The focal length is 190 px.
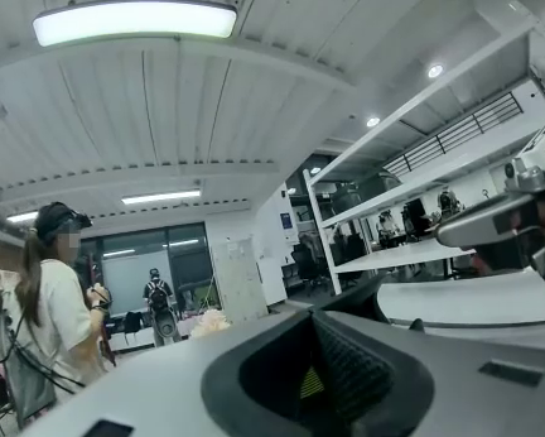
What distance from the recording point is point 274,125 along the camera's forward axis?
95.83 inches

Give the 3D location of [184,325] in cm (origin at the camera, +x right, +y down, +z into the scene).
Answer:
(-199.7, 233.1, 382.5)

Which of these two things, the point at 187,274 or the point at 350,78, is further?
the point at 187,274

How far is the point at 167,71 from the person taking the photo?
1.346m

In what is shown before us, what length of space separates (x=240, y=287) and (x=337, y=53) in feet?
14.178

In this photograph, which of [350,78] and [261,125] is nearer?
[350,78]

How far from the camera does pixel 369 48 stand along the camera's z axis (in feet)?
4.431

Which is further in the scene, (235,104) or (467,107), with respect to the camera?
(235,104)

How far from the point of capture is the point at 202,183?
3.633 m

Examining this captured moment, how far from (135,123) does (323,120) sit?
222.3cm

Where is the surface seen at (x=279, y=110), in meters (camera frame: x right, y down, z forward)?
(0.054, -1.322, 2.159)

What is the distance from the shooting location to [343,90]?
1683 millimetres

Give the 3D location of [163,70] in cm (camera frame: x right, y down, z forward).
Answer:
(-98.4, -125.3, 132.2)

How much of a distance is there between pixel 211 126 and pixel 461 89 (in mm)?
2427

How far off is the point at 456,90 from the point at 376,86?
3.732 feet

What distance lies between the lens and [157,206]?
4111 millimetres

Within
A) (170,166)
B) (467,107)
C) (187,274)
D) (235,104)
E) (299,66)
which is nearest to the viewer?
(467,107)

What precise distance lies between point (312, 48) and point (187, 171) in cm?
235.5

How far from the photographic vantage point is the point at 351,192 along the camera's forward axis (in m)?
1.510

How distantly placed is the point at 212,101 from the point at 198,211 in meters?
3.287

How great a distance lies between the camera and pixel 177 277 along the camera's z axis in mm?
4385

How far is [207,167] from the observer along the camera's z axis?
2980mm

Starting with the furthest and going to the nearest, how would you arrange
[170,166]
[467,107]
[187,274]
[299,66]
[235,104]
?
[187,274], [170,166], [235,104], [299,66], [467,107]
